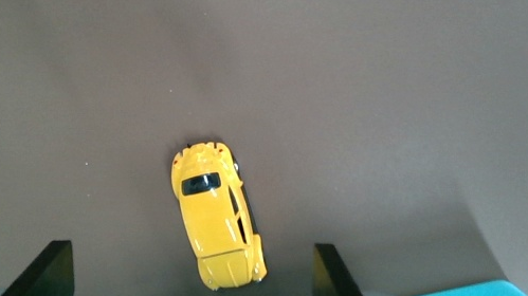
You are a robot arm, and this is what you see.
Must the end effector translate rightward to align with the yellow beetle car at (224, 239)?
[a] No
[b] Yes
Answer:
b
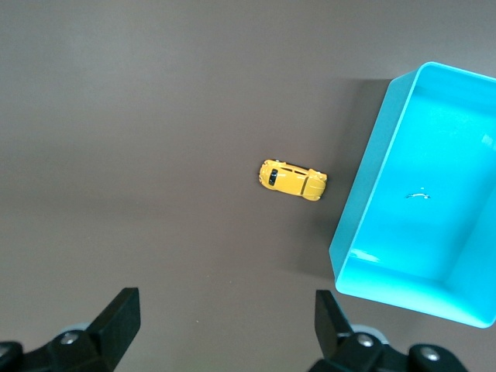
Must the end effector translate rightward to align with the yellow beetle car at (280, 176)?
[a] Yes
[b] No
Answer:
a
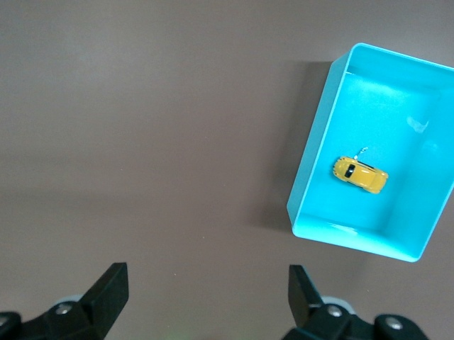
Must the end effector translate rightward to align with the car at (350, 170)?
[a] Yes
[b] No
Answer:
a
